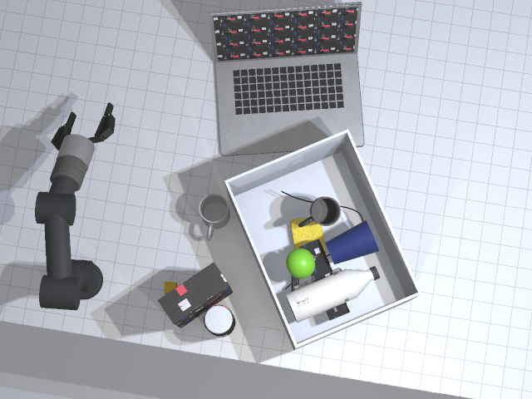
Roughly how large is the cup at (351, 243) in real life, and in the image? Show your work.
Real size ≈ 10.3 cm
Edge pixels: (330, 253), (372, 235)
Apparent size = √((372 − 330)² + (253 − 235)²) = 46 px
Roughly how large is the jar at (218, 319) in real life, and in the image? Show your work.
Real size ≈ 7.1 cm
Edge pixels: (208, 309), (230, 331)
Apparent size = √((230 − 208)² + (331 − 309)²) = 31 px
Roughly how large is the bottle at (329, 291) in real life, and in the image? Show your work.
Real size ≈ 21.5 cm
Edge pixels: (290, 308), (378, 271)
Apparent size = √((378 − 290)² + (308 − 271)²) = 95 px
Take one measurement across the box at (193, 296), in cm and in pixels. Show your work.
Real size ≈ 14.7 cm
Edge pixels: (168, 314), (224, 276)
Apparent size = √((224 − 168)² + (314 − 276)²) = 68 px
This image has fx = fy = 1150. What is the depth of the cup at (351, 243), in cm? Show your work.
Depth = focal length × real size ÷ apparent size = 1150 × 10.3 ÷ 46 = 257.5 cm
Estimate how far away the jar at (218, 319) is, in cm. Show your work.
Depth = focal length × real size ÷ apparent size = 1150 × 7.1 ÷ 31 = 263.4 cm
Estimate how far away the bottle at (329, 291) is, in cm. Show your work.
Depth = focal length × real size ÷ apparent size = 1150 × 21.5 ÷ 95 = 260.3 cm
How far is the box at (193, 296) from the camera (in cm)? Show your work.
Depth = focal length × real size ÷ apparent size = 1150 × 14.7 ÷ 68 = 248.6 cm
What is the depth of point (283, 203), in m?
2.773
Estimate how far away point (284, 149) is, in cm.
278.6
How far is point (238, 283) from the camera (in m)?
2.747
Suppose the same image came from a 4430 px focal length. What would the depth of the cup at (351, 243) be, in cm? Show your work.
Depth = focal length × real size ÷ apparent size = 4430 × 10.3 ÷ 46 = 991.9 cm
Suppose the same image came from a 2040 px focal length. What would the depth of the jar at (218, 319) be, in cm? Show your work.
Depth = focal length × real size ÷ apparent size = 2040 × 7.1 ÷ 31 = 467.2 cm
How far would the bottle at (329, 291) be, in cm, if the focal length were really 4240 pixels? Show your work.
Depth = focal length × real size ÷ apparent size = 4240 × 21.5 ÷ 95 = 959.6 cm
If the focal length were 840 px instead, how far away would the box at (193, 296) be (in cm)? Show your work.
Depth = focal length × real size ÷ apparent size = 840 × 14.7 ÷ 68 = 181.6 cm
